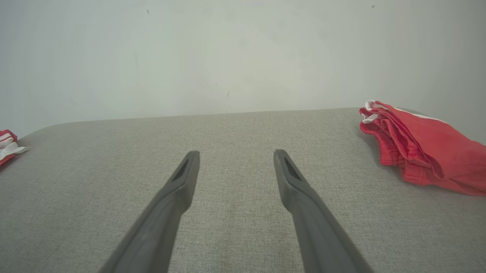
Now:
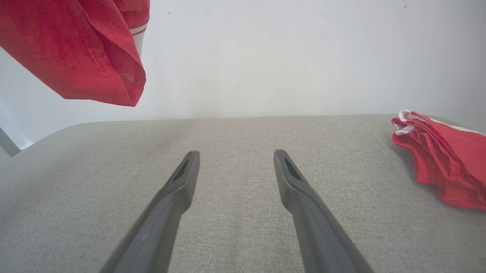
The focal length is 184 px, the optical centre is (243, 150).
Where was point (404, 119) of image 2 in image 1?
[370, 108]
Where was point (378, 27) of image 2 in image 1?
[349, 26]
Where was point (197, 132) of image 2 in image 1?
[177, 127]
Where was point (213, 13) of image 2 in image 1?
[192, 11]
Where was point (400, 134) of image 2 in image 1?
[367, 123]
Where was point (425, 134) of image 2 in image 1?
[387, 120]
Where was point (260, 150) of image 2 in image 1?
[238, 142]
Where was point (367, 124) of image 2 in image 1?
[339, 116]
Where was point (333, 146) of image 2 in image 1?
[307, 136]
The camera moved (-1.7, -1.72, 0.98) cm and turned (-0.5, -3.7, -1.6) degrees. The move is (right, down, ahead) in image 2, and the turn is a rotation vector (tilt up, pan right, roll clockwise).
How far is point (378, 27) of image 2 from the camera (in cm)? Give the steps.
Same point in image 1: (349, 26)
Lens distortion: small
Without the rotation = (349, 26) rotated by (0.5, 3.7, 1.6) degrees = (370, 22)
Disparity in x = 370 - 378 = -8 px, too small to triangulate
Estimated depth: about 42.5 cm
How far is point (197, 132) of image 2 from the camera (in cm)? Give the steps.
Same point in image 1: (177, 127)
Lens distortion: small
Without the rotation = (177, 127) rotated by (0.5, 3.7, 1.6) degrees = (191, 124)
Disparity in y = 124 - 132 = -8 px, too small to triangulate
Estimated depth: about 38.8 cm
